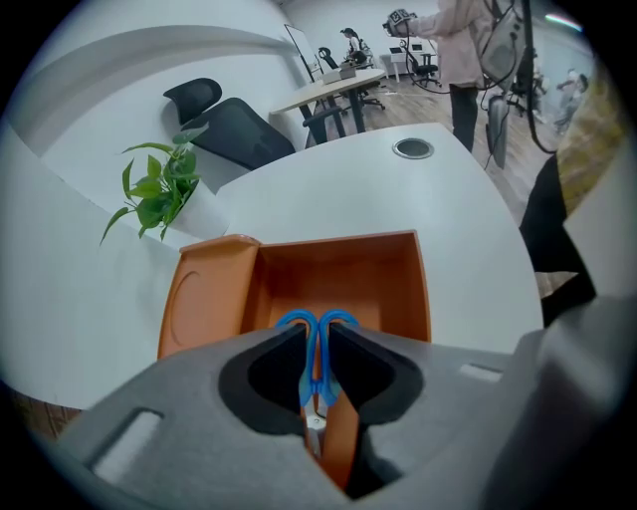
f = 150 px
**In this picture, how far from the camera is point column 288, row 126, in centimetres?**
125.9 centimetres

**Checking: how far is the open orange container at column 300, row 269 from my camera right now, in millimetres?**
158 millimetres

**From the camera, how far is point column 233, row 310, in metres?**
0.101 metres

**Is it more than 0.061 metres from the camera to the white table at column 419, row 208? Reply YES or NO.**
YES

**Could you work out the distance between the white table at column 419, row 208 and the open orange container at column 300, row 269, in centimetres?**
15.2 centimetres

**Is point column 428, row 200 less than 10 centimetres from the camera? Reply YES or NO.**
NO

